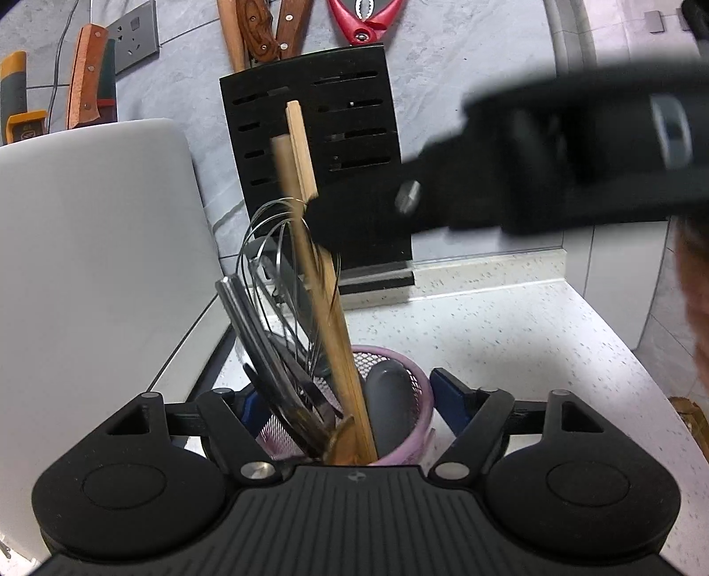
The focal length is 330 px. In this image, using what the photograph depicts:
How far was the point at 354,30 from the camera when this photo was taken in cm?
23.7

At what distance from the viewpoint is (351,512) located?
0.05 meters

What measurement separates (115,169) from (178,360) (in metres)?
0.17

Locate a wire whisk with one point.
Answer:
(275, 266)

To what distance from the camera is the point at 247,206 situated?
0.30 meters

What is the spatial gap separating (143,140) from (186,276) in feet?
0.45

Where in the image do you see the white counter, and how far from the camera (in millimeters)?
(510, 337), 299 millimeters

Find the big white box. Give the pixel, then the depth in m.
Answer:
(89, 275), 0.164 m

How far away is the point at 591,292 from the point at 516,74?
93.4 centimetres

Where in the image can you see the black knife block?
[351, 193]

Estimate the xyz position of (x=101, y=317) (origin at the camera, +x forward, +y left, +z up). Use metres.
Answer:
(0.173, 0.171, -0.015)

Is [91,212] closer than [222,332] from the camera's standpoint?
Yes

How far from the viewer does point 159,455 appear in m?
0.06

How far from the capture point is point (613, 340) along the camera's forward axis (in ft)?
0.84

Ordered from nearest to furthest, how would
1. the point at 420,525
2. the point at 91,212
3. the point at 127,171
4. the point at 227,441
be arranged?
1. the point at 420,525
2. the point at 227,441
3. the point at 91,212
4. the point at 127,171

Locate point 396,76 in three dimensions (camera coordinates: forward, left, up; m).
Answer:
(0.283, -0.042, 0.224)

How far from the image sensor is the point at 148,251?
23.4 centimetres

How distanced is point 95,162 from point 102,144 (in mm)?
18

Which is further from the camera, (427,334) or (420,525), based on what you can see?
(427,334)

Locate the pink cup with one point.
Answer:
[412, 412]

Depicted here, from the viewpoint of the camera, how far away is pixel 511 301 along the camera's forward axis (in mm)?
350

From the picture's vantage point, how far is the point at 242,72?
239mm
